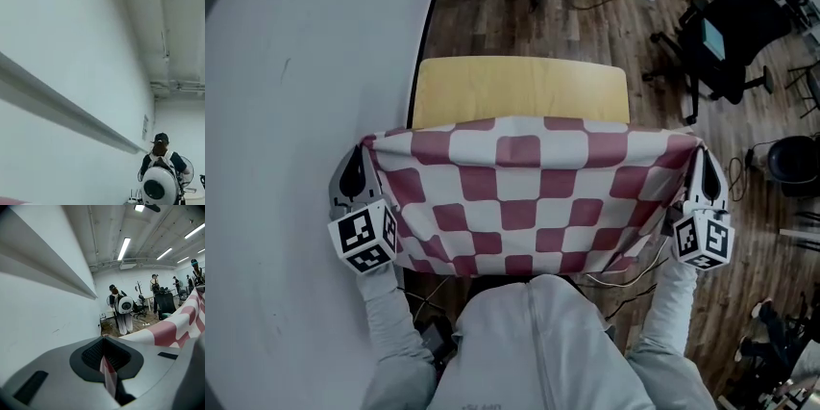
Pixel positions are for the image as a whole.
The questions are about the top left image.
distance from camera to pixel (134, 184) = 107 inches
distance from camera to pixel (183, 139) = 120 inches
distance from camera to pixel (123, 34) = 77 inches
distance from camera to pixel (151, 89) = 138 inches
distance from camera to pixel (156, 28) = 85 inches
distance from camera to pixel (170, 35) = 91 inches
